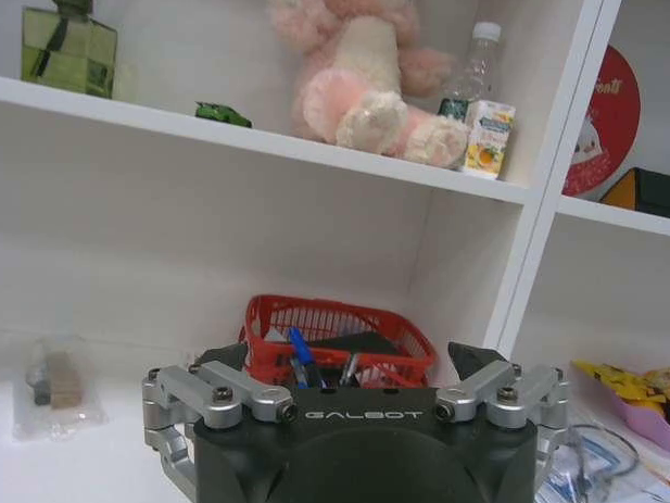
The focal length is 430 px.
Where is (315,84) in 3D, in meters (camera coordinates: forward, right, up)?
(0.405, -0.019, 0.160)

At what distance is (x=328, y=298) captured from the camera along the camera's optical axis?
62.8cm

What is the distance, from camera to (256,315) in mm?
558

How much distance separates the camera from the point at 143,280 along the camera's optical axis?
0.578 meters

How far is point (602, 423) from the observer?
0.659 meters

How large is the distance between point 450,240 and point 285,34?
1.006ft

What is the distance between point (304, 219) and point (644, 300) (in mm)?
605

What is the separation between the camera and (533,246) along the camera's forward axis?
1.368ft

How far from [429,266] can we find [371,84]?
0.287m

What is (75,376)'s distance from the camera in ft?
1.603

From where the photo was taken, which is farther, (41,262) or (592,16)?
(41,262)

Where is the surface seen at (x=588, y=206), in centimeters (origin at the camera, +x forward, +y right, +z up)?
(42.2, 25.0, 4.4)

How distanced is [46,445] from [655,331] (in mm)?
915

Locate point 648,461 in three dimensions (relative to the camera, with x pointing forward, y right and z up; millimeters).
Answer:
(579, 427, -285)

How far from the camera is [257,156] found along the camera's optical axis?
563 millimetres

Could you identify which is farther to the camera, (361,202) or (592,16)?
(361,202)

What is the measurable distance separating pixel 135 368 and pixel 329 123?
40.4 cm

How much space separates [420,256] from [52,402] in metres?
0.488

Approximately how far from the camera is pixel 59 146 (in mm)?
520

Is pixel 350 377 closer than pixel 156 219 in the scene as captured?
Yes

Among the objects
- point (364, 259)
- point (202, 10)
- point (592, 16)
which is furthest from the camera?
point (364, 259)

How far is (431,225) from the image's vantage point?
1.974ft

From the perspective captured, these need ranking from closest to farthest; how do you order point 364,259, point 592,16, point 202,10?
1. point 592,16
2. point 202,10
3. point 364,259
